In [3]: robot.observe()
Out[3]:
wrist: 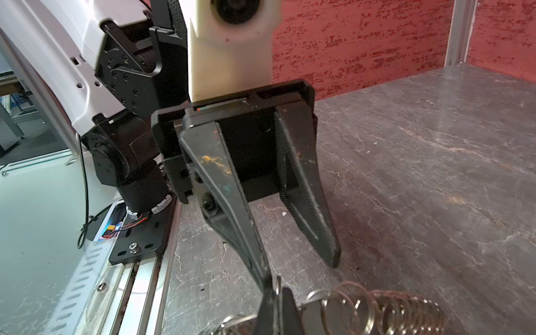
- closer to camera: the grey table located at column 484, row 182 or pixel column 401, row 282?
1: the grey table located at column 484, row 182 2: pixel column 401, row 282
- 2
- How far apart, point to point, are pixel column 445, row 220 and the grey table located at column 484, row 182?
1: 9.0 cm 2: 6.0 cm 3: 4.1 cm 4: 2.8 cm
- 1
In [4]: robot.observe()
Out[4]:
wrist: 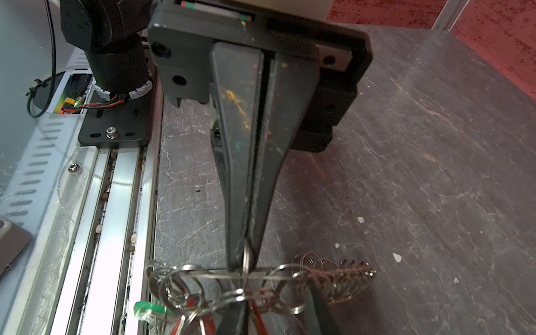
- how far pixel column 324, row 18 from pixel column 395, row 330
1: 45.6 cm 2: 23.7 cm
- 2
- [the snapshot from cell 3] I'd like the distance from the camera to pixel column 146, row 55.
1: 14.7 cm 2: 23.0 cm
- 2
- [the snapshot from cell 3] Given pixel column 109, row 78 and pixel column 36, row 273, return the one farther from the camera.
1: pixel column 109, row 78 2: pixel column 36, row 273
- 2
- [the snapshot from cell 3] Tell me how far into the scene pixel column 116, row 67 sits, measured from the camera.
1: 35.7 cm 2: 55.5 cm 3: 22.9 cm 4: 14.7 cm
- 3
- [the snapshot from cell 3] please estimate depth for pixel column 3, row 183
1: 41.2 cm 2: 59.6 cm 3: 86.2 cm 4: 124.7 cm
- 2
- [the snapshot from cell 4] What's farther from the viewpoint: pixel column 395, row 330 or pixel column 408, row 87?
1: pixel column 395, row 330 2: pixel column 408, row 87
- 2
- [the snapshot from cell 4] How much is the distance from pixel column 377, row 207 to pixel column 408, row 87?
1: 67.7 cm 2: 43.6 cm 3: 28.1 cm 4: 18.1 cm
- 3
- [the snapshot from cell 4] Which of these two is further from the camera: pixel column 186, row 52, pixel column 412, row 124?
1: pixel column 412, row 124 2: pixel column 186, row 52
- 1
